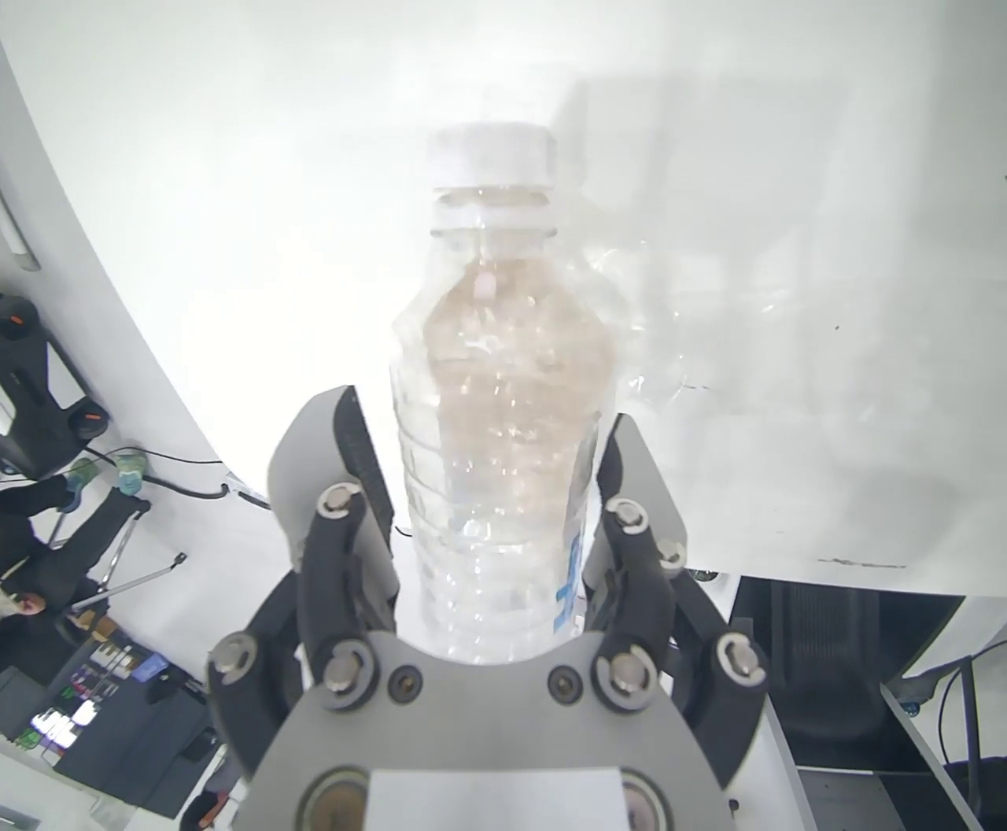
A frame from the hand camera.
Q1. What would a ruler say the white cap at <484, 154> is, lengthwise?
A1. Probably 0.038 meters.

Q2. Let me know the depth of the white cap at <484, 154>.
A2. Looks like 0.110 meters.

